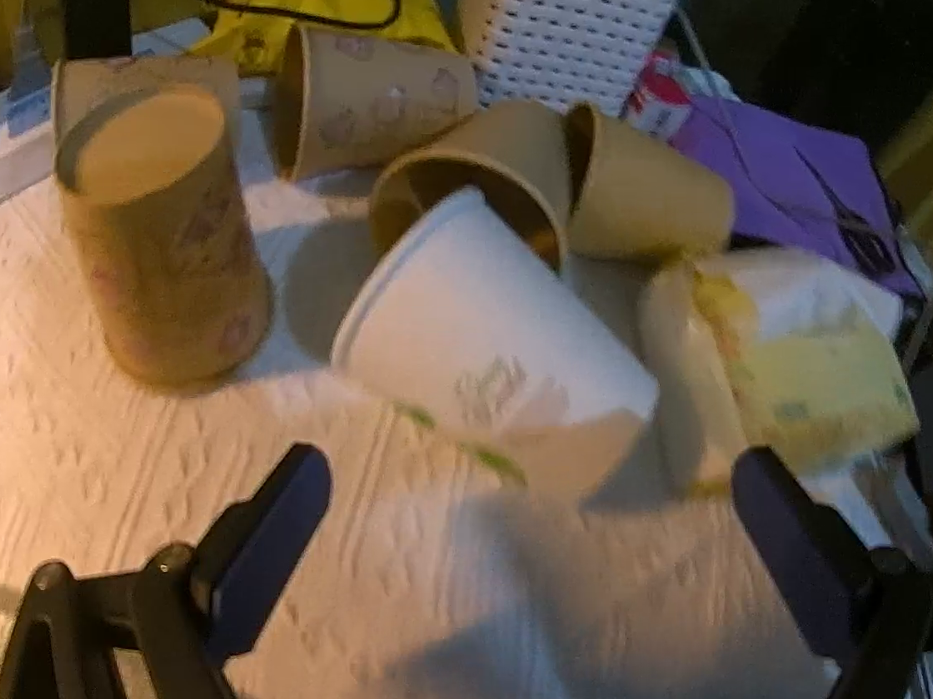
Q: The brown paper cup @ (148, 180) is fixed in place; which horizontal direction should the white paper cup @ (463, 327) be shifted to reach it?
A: left
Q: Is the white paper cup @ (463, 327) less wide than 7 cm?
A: Yes
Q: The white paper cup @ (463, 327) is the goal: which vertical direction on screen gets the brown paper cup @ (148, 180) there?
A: down
